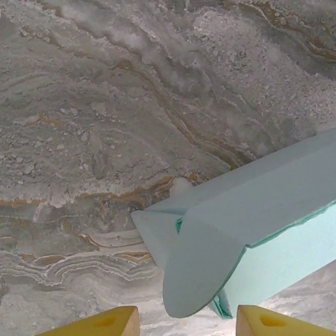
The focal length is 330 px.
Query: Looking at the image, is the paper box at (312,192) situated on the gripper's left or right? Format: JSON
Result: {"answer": "right"}
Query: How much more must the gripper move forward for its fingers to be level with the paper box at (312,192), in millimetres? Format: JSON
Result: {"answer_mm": 31}
